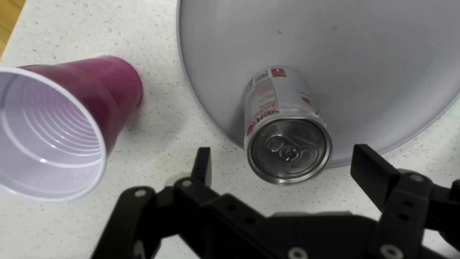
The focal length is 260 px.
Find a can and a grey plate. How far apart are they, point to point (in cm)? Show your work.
Can: at (288, 140), depth ≈ 16.2 cm
Grey plate: at (371, 49), depth ≈ 23.7 cm
Difference in the image plane ≈ 12.0 cm
Depth difference = 23.7 − 16.2 = 7.5 cm
Distance = √(difference in the image plane² + depth difference²) = √(12.0² + 7.5²) = 14.2 cm
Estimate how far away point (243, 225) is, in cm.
8.0
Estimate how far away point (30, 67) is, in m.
0.145
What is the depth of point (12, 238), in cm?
37.0
